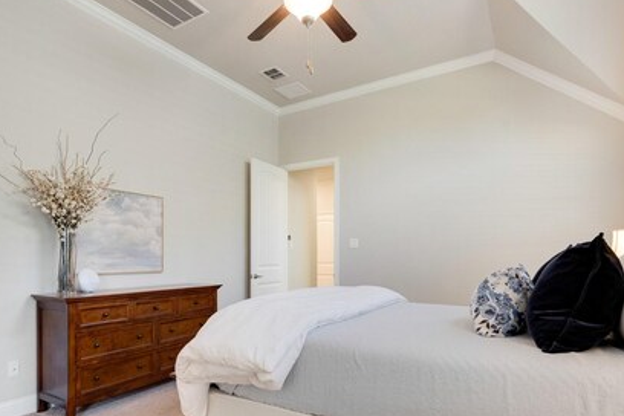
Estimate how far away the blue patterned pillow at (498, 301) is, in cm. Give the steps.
Edges: (503, 268), (503, 337)
Physical span ≈ 26.6 cm
Apparent span = 337 - 268 = 69 px
Focal length ≈ 380 px
Distance from the camera = focal length · physical span / apparent span = 380 · 26.6 / 69 = 146.5 cm
